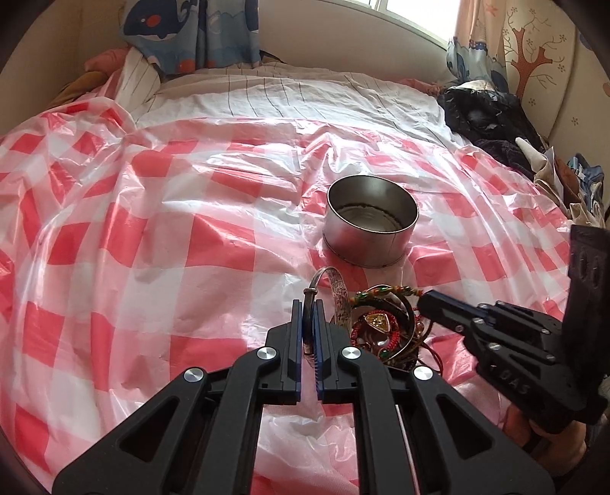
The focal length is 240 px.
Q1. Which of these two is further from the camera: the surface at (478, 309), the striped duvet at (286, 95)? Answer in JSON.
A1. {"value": "striped duvet at (286, 95)"}

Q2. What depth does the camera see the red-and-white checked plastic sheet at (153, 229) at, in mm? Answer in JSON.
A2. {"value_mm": 183}

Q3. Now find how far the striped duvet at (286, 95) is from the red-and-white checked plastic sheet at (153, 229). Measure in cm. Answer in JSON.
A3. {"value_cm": 57}

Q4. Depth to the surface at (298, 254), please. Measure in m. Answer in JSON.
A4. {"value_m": 0.21}

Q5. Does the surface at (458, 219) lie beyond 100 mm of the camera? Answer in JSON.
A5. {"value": true}

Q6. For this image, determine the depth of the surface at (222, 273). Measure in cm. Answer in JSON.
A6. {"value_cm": 17}

